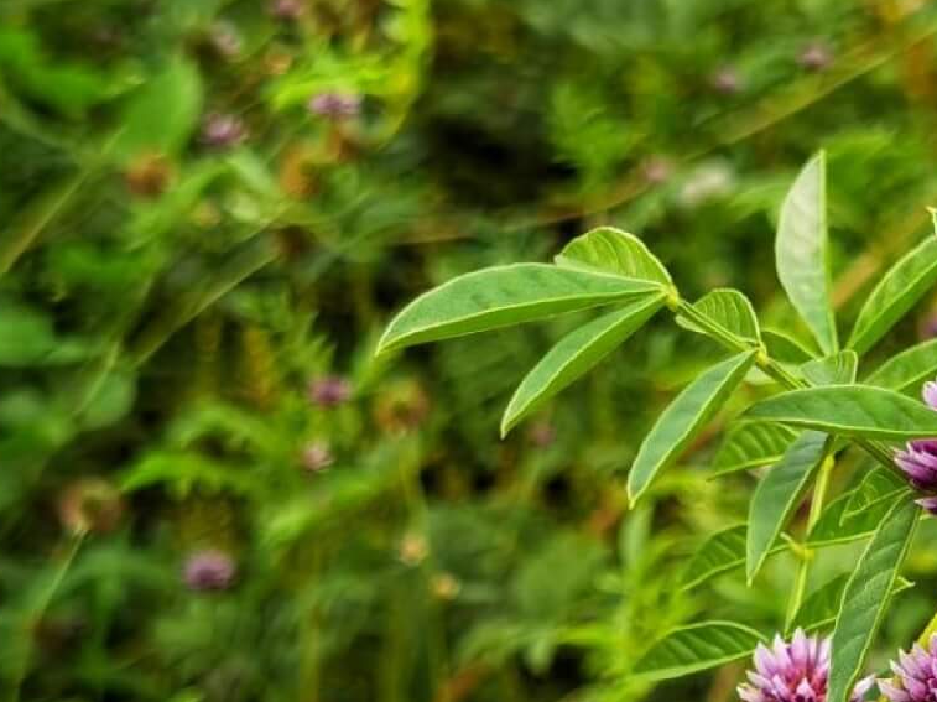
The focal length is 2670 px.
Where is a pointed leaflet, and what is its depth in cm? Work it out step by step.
Location: (509, 302)
Edges: (390, 321), (656, 282)
Size in pixels = √((656 − 390)² + (321 − 282)²) = 269 px
True size ≈ 3.2 cm
Distance from the camera = focal length × true size / size in pixels = 2670 × 3.2 / 269 = 31.8 cm
